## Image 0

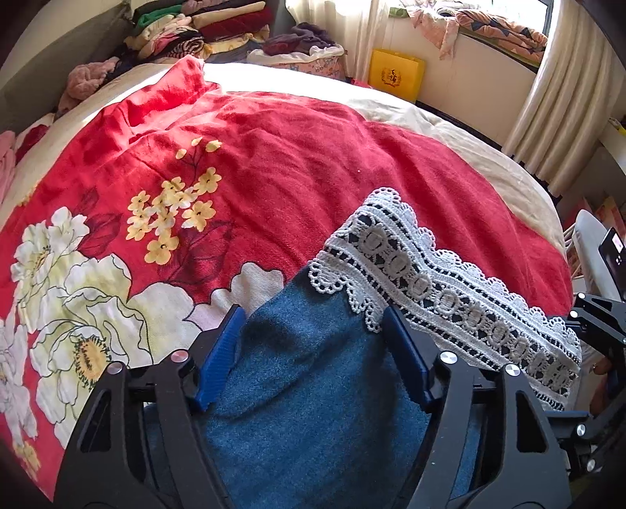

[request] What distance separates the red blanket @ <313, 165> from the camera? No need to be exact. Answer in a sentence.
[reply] In this image, the depth of the red blanket @ <313, 165> is roughly 16 centimeters.
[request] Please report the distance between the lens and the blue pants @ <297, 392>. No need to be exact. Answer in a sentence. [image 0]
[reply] The blue pants @ <297, 392> appear at a camera distance of 9 centimeters.
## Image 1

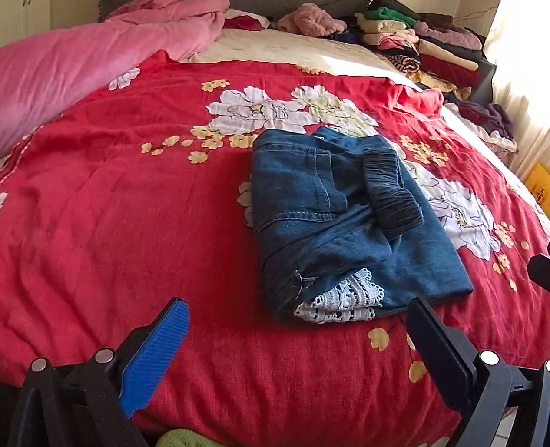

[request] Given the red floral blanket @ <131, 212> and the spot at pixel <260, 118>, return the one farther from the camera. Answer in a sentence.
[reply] As for the red floral blanket @ <131, 212> and the spot at pixel <260, 118>, the farther away is the spot at pixel <260, 118>.
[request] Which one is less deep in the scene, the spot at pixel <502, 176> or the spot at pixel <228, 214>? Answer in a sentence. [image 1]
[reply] Of the spot at pixel <228, 214> and the spot at pixel <502, 176>, the one nearer the lens is the spot at pixel <228, 214>.
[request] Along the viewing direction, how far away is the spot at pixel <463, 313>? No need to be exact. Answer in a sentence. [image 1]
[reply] By my estimate, the spot at pixel <463, 313> is 19 centimeters from the camera.
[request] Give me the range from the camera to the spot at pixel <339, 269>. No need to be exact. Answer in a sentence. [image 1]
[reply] Measured from the camera, the spot at pixel <339, 269> is 16 centimeters away.
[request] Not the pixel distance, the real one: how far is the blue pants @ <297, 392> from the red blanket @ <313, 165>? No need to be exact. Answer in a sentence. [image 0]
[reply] Measured in 3D, the distance from the blue pants @ <297, 392> to the red blanket @ <313, 165> is 14 centimeters.
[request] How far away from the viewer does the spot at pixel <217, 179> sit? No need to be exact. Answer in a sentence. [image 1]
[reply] From where the picture was taken, the spot at pixel <217, 179> is about 26 centimeters away.
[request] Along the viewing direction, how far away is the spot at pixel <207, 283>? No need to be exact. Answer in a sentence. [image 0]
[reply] From where the picture was taken, the spot at pixel <207, 283> is about 13 centimeters away.
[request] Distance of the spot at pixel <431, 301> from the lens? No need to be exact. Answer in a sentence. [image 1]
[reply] Measured from the camera, the spot at pixel <431, 301> is 19 centimeters away.
